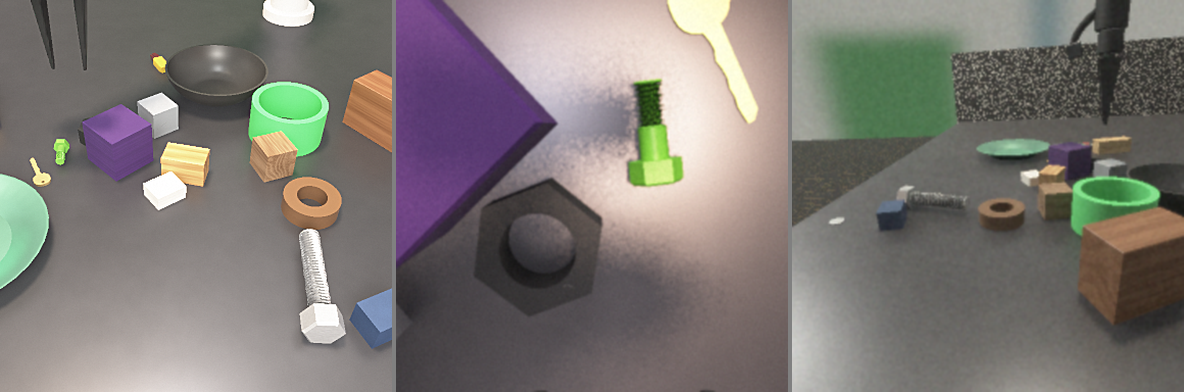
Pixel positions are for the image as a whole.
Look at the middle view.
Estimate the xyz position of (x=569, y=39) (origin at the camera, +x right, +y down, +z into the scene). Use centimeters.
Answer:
(-0.7, -5.1, 19.4)

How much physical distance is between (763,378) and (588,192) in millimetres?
97

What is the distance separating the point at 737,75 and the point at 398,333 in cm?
14.3

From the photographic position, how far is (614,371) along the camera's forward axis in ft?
0.682

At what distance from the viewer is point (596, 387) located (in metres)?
0.209

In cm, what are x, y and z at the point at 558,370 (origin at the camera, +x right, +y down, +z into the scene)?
(-1.3, 6.5, 20.8)

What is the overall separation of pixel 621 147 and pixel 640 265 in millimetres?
43

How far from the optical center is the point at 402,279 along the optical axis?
205 mm

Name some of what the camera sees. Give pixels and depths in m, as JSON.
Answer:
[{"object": "bolt", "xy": [653, 141], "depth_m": 0.185}, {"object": "key", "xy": [707, 21], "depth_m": 0.190}, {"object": "nut", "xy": [522, 279], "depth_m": 0.189}]

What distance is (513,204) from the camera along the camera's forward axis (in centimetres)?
18.0

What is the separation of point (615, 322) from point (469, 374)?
0.192 feet

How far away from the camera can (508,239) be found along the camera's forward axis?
201 mm

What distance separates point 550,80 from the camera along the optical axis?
19.6cm

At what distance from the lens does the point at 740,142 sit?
0.197m

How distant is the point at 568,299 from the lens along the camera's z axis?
18.4cm
